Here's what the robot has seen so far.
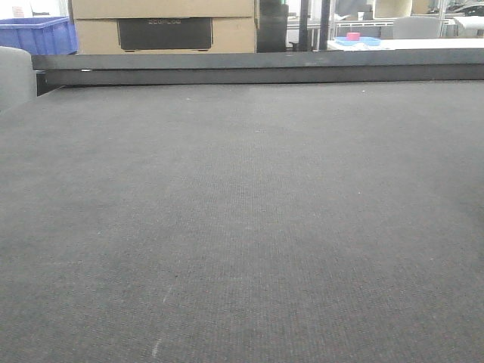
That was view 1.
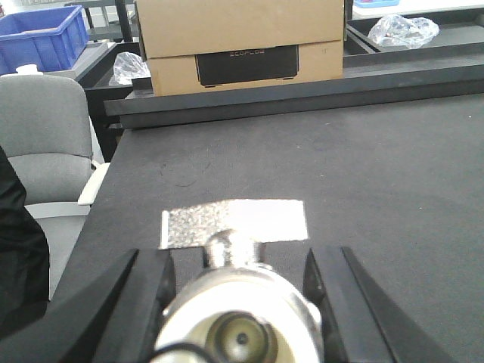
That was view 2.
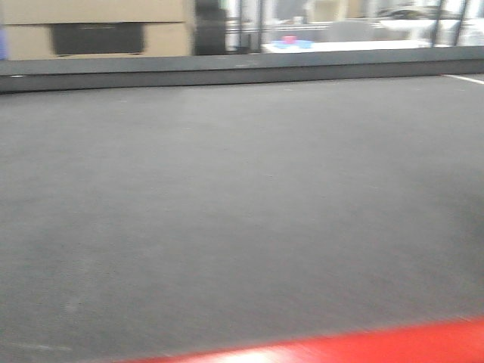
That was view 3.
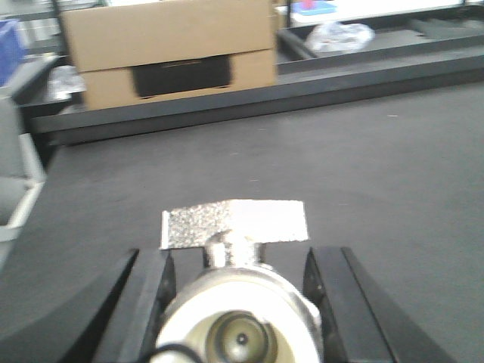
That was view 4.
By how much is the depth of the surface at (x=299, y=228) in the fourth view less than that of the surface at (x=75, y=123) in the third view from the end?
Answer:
932 millimetres
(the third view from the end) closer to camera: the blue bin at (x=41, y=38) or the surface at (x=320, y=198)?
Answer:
The surface at (x=320, y=198)
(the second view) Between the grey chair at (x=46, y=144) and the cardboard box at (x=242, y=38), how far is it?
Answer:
676 millimetres
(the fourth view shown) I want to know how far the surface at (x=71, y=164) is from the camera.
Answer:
832 millimetres
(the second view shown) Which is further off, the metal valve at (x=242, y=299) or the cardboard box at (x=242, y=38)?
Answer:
The cardboard box
